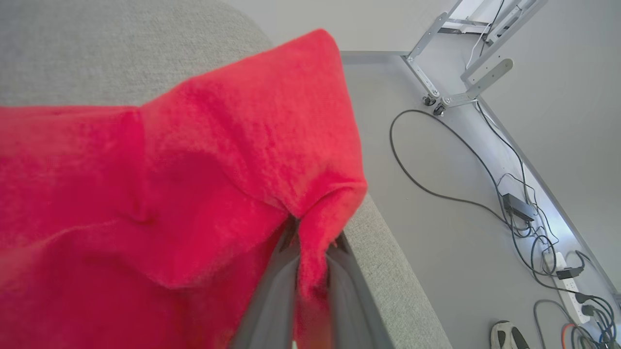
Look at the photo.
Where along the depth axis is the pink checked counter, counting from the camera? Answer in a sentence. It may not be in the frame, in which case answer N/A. N/A
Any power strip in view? yes
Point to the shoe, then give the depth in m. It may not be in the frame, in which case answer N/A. (507, 334), 0.486 m
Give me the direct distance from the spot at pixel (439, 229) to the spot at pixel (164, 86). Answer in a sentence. It comes to 0.654 m.
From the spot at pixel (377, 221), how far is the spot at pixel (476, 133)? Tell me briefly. Around 0.886 m, point to point.
